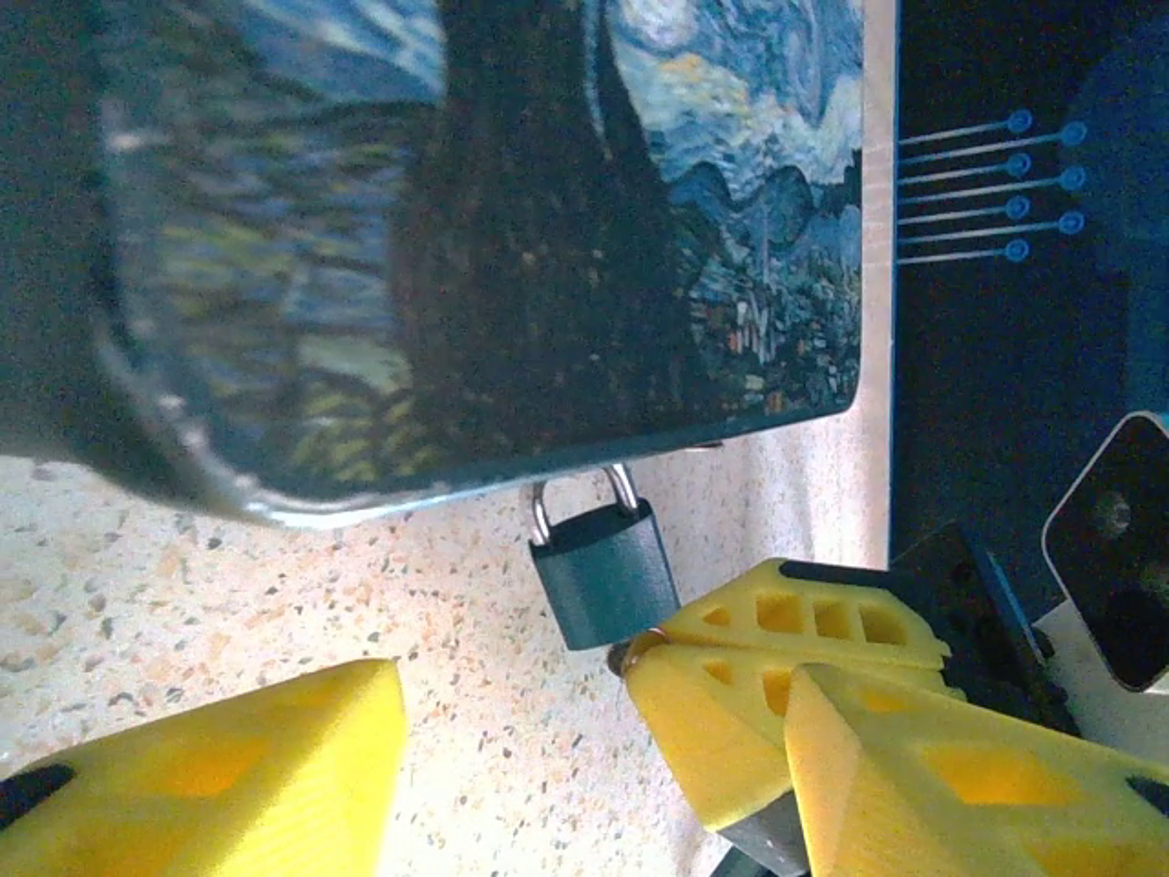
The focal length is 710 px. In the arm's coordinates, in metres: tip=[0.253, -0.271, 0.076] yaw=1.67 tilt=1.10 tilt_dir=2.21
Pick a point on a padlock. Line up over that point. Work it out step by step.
Padlock: pixel (603, 565)
Going straight down, the gripper lands at: (281, 627)
Gap right in the image ≈ 0.033 m
Gap up in the image ≈ 0.011 m
Image right, in the arm's axes = (cos(yaw), sin(yaw)) = (cos(1.67), sin(1.67)) = (-0.099, 0.995)
Image up, in the arm's axes = (-sin(yaw), cos(yaw)) = (-0.995, -0.099)
Move = gap right × image right + gap up × image up = 0.033 × (-0.099, 0.995) + 0.011 × (-0.995, -0.099) = (-0.014, 0.032) m
Goal = tip + move = (0.253, -0.271) + (-0.014, 0.032) = (0.239, -0.239) m
Distance to move = √((-0.014)² + 0.032²) = 0.035 m
Lined up already (within 0.02 m)? 0.035 ≥ 0.02, so no
